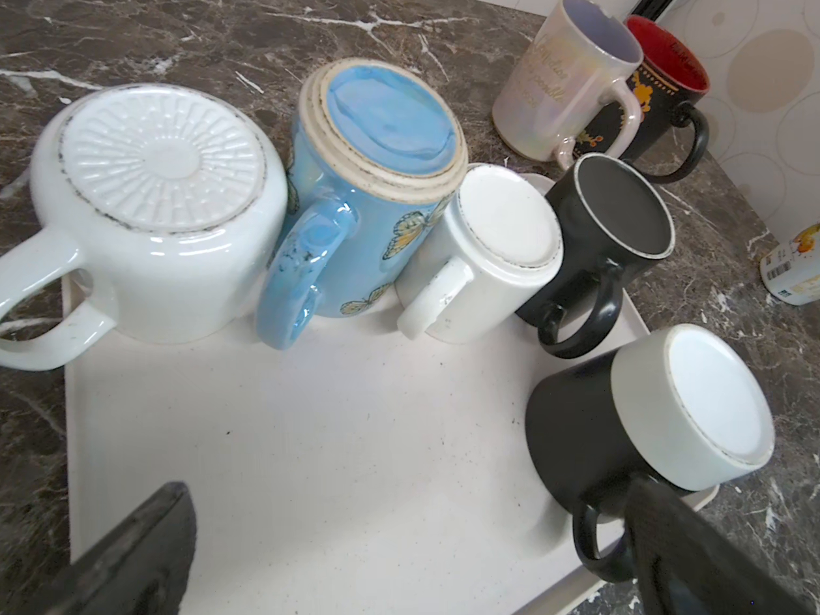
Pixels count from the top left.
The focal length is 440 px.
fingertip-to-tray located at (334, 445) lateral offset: Left by 1.5 inches
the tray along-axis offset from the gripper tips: 4.1 inches
